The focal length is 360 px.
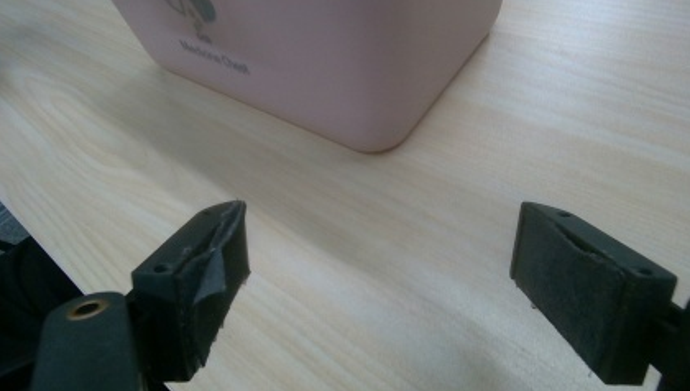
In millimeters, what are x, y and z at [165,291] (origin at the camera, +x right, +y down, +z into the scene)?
(-32, 17, 63)

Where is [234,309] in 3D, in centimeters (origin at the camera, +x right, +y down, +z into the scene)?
(-4.5, 4.6, 14.5)

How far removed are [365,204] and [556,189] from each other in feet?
0.275

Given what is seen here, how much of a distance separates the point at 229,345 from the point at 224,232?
0.077m

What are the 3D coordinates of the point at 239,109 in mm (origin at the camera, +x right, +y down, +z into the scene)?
(-65, -53, 219)

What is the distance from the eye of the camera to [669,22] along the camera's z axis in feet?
0.689

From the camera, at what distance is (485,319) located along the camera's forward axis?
129 mm

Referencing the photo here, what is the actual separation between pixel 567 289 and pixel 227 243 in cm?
7.4

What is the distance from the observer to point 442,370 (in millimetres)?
121

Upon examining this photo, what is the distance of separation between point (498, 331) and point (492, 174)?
0.232 feet

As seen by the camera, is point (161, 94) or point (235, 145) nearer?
point (235, 145)

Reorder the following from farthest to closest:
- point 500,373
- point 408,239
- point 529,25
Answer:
point 529,25
point 408,239
point 500,373

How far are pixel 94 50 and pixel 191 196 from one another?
0.204 m

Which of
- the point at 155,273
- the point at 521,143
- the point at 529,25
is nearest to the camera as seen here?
the point at 155,273

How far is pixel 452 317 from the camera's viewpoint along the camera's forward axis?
0.428 ft

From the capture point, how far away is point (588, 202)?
0.149 metres

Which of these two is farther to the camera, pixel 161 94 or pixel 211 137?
pixel 161 94

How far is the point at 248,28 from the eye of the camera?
16.3cm

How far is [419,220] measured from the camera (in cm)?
15.6

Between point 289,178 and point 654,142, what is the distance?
0.562 ft

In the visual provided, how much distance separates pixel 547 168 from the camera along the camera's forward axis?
0.531 ft

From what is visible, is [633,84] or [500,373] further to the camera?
[633,84]

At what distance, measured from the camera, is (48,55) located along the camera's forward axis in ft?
0.972
